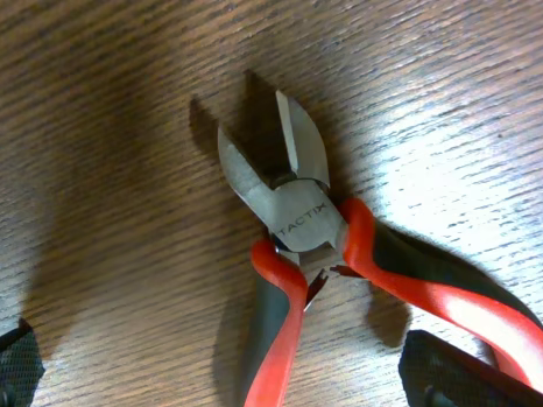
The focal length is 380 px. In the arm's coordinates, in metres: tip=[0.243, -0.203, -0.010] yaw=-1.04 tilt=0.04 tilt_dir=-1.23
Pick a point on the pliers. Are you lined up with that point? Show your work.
Pliers: at (430, 280)
Spot straight below the gripper: (214, 340)
Offset right in the image ≈ 0.043 m
Offset up in the image ≈ 0.027 m
Image right, in the arm's axes = (cos(yaw), sin(yaw)) = (cos(-1.04), sin(-1.04)) = (0.506, -0.862)
Image up, in the arm's axes = (-sin(yaw), cos(yaw)) = (0.862, 0.506)
Move = offset right × image right + offset up × image up = 0.043 × (0.506, -0.862) + 0.027 × (0.862, 0.506) = (0.045, -0.023) m
Goal = tip + move = (0.243, -0.203) + (0.045, -0.023) = (0.288, -0.226) m
Distance to move = √(0.045² + (-0.023)²) = 0.051 m
Lined up (within 0.02 m)? 0.051 ≥ 0.02, so no
